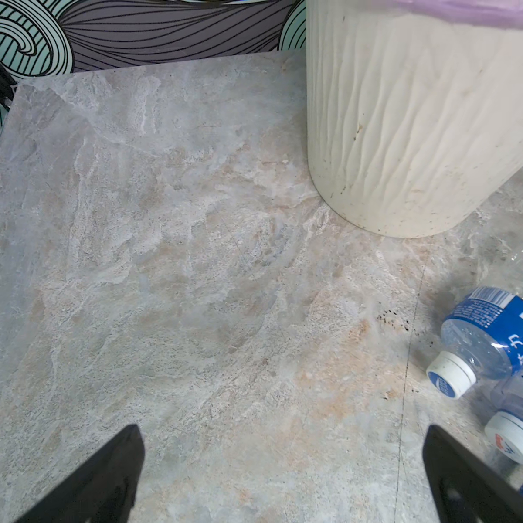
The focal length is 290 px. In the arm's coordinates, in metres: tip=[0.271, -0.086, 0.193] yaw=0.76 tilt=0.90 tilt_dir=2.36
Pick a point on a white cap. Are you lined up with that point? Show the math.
White cap: pixel (449, 373)
Where the gripper would land if lowered straight down: (286, 424)
Gap right in the picture ≈ 0.132 m
Gap up in the picture ≈ 0.034 m
Picture right, in the arm's axes = (cos(yaw), sin(yaw)) = (cos(0.76), sin(0.76)) = (0.725, 0.689)
Picture up, in the arm's axes = (-sin(yaw), cos(yaw)) = (-0.689, 0.725)
Move = gap right × picture right + gap up × picture up = 0.132 × (0.725, 0.689) + 0.034 × (-0.689, 0.725) = (0.072, 0.116) m
Target = tip + move = (0.271, -0.086) + (0.072, 0.116) = (0.343, 0.030) m
Length of the move = √(0.072² + 0.116²) = 0.137 m
Lined up (within 0.02 m)? 0.137 ≥ 0.02, so no
